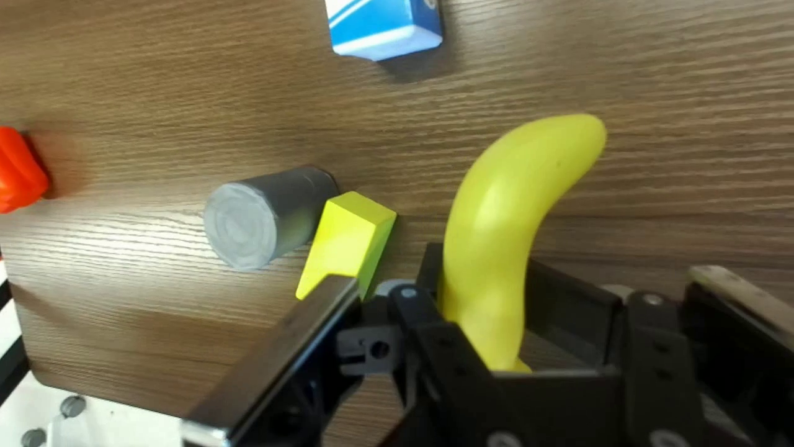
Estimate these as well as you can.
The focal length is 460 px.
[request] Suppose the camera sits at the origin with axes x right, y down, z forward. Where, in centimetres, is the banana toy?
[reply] (3.2, -0.6, 14.0)
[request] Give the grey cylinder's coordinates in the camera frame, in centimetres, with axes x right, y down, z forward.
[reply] (-5.8, -0.5, 20.9)
